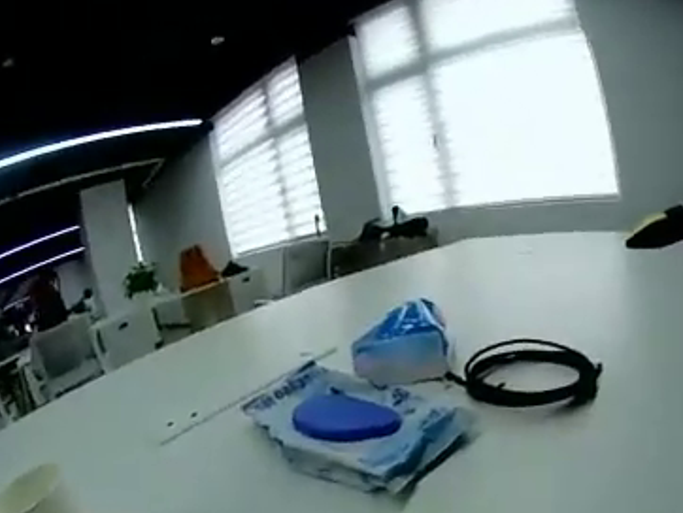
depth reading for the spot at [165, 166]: 562 centimetres
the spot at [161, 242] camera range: 560 centimetres
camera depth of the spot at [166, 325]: 325 centimetres
